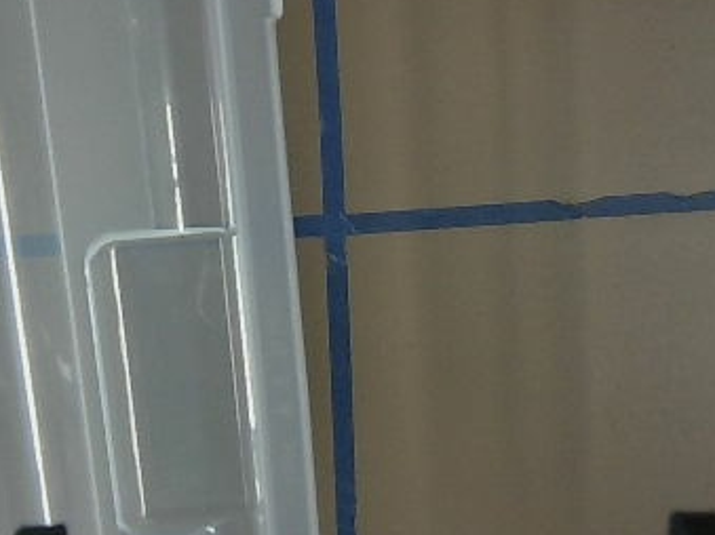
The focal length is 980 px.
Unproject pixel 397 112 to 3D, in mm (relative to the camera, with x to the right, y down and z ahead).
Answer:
(18, -70, 438)

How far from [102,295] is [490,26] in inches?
8.35

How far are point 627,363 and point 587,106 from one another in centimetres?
12.7

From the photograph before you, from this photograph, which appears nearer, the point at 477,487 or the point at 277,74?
the point at 277,74

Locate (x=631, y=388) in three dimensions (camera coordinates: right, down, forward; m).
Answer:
(0.131, 0.058, 0.489)

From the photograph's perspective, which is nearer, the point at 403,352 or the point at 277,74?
the point at 277,74

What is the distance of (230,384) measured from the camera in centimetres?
46.0

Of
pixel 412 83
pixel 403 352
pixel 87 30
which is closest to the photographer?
pixel 87 30

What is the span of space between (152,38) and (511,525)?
29.1 centimetres

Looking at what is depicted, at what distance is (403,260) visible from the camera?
45.6 centimetres

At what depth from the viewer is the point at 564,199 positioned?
1.507ft

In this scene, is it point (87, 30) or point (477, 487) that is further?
point (477, 487)

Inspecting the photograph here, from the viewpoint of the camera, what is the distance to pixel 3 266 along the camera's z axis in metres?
0.430

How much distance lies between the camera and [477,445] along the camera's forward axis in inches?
19.13

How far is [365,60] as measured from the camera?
1.410 feet

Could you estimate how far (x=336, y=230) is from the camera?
448 mm

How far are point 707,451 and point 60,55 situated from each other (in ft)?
1.188

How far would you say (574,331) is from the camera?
1.567ft

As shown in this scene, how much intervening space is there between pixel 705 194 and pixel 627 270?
0.050m

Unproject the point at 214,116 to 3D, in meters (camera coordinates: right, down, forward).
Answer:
(-0.063, -0.066, 0.427)

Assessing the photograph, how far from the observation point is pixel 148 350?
0.451 meters

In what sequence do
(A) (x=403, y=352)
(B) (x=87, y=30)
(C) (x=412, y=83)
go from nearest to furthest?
(B) (x=87, y=30)
(C) (x=412, y=83)
(A) (x=403, y=352)

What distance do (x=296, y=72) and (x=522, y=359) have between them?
173 millimetres
